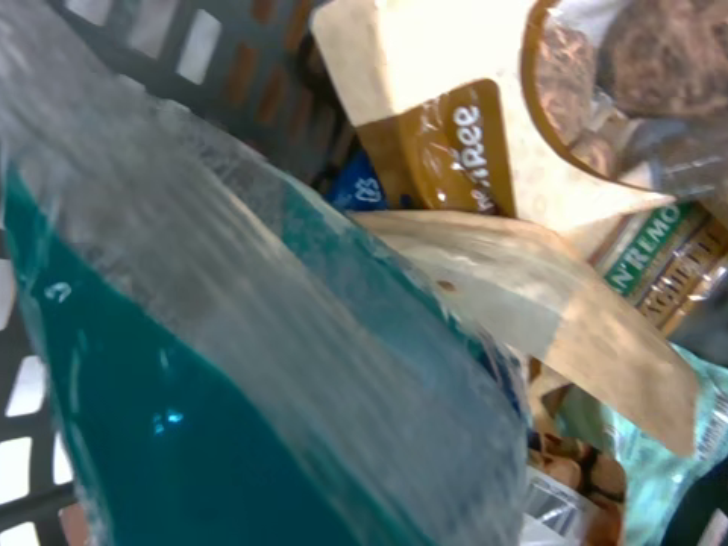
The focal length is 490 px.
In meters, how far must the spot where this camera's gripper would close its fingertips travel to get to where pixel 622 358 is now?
0.09

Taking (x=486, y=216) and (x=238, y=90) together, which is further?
(x=238, y=90)

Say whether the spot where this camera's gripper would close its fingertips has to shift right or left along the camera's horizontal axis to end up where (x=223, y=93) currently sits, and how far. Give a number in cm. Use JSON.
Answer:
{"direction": "left", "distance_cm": 5.0}

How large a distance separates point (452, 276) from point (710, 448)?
0.13 meters

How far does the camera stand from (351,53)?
0.593 feet

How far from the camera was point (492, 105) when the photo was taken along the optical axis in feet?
0.57

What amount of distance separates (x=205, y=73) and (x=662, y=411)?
7.51 inches

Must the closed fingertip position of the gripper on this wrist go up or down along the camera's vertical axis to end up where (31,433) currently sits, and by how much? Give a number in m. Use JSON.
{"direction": "down", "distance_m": 0.028}

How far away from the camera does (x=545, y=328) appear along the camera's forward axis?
142 millimetres

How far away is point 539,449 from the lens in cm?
19.0

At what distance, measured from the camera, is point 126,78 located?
0.16 meters

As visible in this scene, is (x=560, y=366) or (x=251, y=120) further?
(x=251, y=120)

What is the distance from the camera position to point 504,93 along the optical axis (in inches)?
6.74

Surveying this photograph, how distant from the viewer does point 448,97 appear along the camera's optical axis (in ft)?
0.58

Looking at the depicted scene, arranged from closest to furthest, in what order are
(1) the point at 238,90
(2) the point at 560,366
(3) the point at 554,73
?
(2) the point at 560,366 → (3) the point at 554,73 → (1) the point at 238,90

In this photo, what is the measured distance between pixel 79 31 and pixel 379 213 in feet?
0.39

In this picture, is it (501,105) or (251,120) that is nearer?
(501,105)

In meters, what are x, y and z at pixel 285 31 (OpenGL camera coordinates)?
(-0.035, 0.106, -0.214)

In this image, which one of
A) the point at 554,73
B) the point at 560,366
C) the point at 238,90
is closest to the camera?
the point at 560,366

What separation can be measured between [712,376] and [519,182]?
0.12 metres

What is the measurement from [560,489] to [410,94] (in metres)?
0.15

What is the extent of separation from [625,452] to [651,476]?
17 millimetres

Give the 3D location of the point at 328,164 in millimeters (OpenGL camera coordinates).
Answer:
(-20, 59, -269)

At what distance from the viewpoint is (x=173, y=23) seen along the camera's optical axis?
17.1cm

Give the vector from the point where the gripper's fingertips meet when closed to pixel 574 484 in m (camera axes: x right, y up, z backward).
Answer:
(0.085, -0.044, -0.091)

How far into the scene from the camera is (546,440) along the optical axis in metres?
0.19

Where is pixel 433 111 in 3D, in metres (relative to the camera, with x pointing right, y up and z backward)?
(0.025, 0.058, -0.180)
